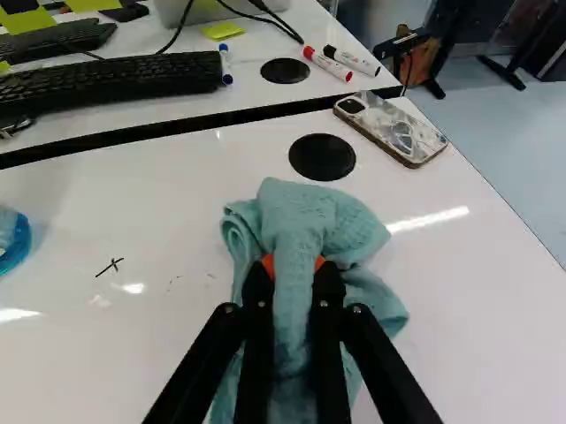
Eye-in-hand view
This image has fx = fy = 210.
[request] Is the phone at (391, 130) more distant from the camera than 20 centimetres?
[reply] yes
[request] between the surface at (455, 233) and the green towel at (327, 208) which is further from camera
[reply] surface at (455, 233)
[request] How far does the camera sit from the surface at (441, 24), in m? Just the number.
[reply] 1.55
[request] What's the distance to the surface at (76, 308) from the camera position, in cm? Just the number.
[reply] 18
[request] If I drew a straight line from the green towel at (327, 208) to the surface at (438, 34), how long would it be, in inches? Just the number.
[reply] 91
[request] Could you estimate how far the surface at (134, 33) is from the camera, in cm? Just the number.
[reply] 47
